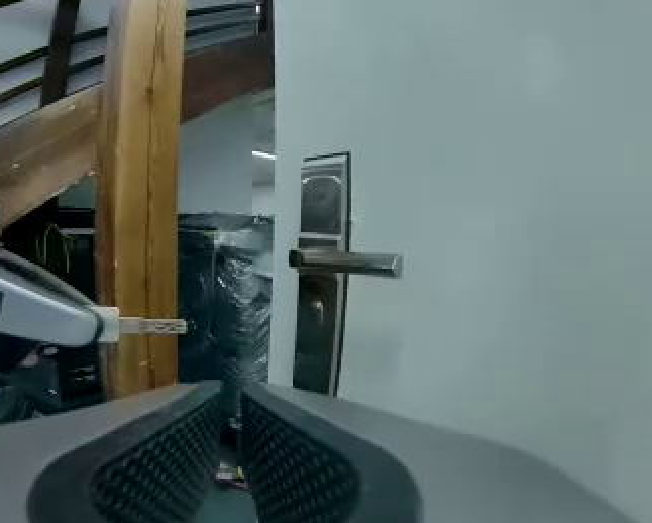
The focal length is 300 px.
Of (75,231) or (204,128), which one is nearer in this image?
(75,231)

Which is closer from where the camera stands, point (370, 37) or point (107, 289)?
point (370, 37)

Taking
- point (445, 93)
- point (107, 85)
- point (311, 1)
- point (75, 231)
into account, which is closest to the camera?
point (445, 93)

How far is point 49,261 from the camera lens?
788mm

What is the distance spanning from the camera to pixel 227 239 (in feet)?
3.47

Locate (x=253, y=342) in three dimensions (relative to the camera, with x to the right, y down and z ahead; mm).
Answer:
(-260, 304, 1102)

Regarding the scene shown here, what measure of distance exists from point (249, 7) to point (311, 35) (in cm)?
282.1

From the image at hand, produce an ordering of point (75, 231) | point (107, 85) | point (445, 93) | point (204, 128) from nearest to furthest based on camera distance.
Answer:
point (445, 93), point (107, 85), point (75, 231), point (204, 128)

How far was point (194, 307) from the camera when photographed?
42.81 inches

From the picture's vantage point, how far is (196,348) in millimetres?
1105

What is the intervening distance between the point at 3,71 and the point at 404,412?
2.43 meters

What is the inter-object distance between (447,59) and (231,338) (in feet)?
3.48

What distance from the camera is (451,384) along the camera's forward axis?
32.9cm

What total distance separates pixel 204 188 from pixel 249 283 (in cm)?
177.2

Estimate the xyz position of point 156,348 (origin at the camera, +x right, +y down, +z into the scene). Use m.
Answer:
(-0.376, 0.208, 0.614)

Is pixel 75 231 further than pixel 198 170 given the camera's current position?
No

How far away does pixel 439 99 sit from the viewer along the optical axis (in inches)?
12.28

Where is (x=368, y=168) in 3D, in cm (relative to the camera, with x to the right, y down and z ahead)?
(5.3, -11.0, 36.7)

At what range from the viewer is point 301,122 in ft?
1.35

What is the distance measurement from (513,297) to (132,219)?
636 millimetres

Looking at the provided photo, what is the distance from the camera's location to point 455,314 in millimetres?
325

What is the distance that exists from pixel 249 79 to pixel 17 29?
69.49 inches

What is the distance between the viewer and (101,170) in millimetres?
542
